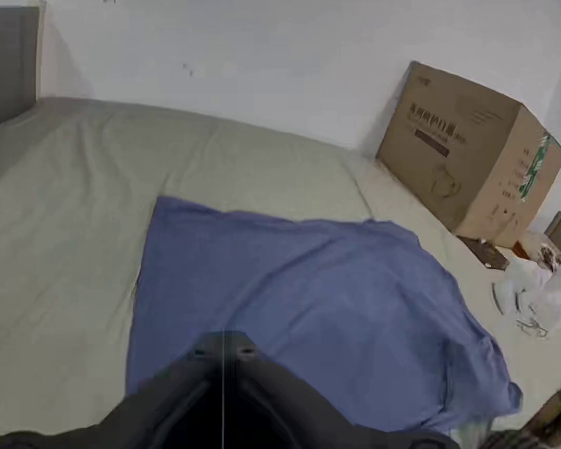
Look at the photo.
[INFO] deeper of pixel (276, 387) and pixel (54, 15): Pixel (54, 15)
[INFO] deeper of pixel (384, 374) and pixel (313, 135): Pixel (313, 135)
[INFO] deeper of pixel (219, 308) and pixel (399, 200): Pixel (399, 200)
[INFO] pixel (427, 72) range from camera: 107.4 cm
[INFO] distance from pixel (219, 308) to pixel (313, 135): 103.0 cm
